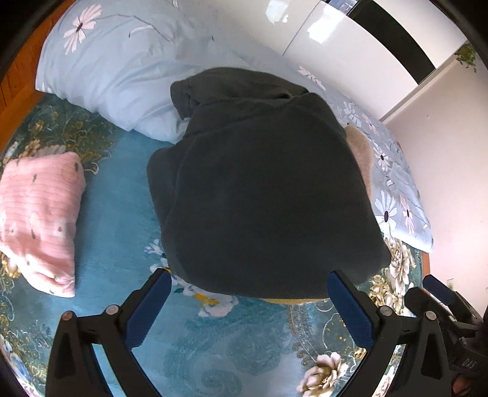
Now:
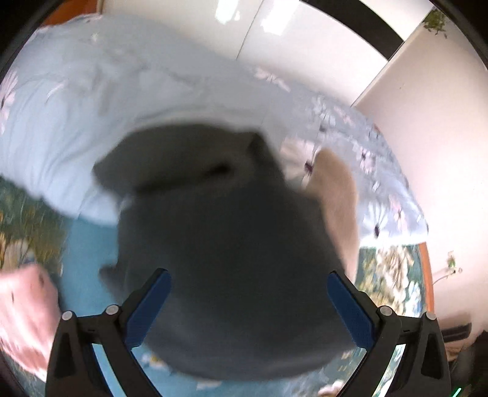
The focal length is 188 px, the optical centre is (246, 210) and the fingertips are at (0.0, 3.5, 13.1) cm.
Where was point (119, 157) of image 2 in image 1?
[201, 77]
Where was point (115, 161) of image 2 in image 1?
[197, 79]
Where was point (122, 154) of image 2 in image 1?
[203, 76]
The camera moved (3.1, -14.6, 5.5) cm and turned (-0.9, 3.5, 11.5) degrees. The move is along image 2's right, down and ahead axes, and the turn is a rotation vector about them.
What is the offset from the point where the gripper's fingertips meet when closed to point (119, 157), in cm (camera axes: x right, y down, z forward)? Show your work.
Same point in image 1: (201, 77)
Lens distortion: too large to triangulate
Depth by eye ~ 19.3 cm
Right of the camera ~ -16.2 cm
Down from the camera ~ -6.8 cm
Offset = (right, down, depth) - fingertips = (-16.2, -6.8, 19.3) - (0.0, 3.5, 13.1) = (-16.2, -10.3, 6.2) cm
Between the fingers? no
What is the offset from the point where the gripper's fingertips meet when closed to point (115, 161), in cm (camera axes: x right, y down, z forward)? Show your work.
Same point in image 1: (197, 79)
Lens distortion: too large to triangulate
Depth by eye ~ 19.2 cm
Right of the camera ~ -16.9 cm
Down from the camera ~ -6.2 cm
Offset = (right, down, depth) - fingertips = (-16.9, -6.2, 19.2) - (0.0, 3.5, 13.1) = (-16.9, -9.7, 6.1) cm
Between the fingers? no
